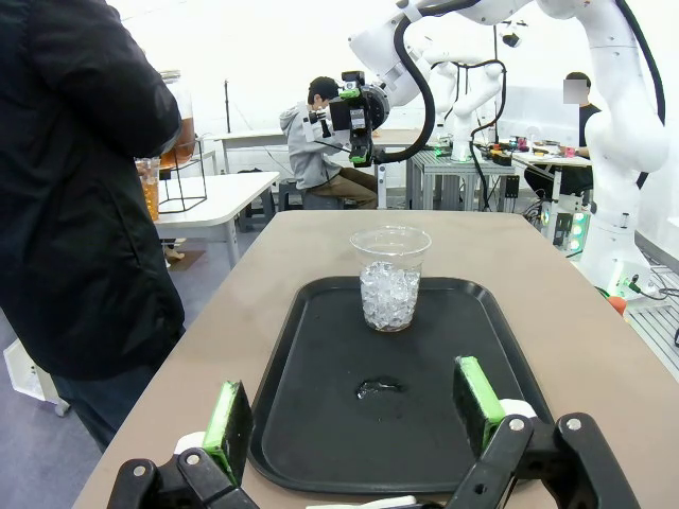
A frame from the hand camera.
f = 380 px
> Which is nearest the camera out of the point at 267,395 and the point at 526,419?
Pretty sure it's the point at 526,419.
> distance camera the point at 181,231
It's about 88 cm away.
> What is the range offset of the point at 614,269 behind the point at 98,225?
About 26 cm.
